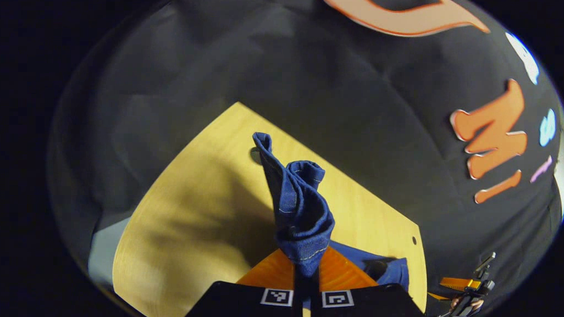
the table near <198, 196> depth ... 30.3 centimeters
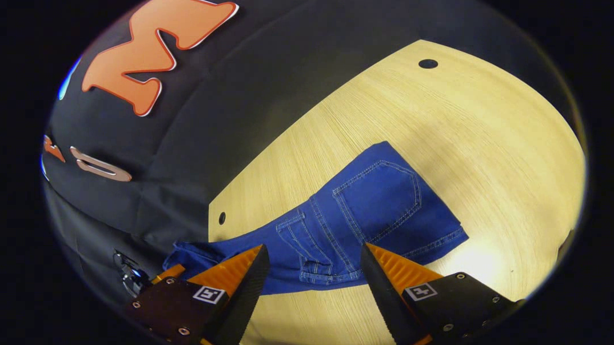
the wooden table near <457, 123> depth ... 23.3 centimeters
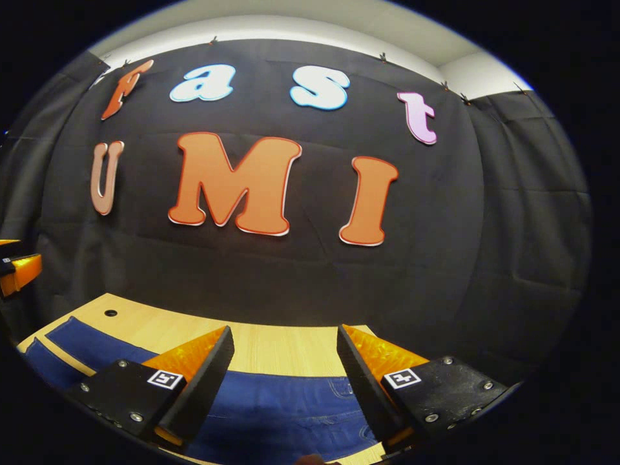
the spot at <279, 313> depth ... 65.2 centimeters
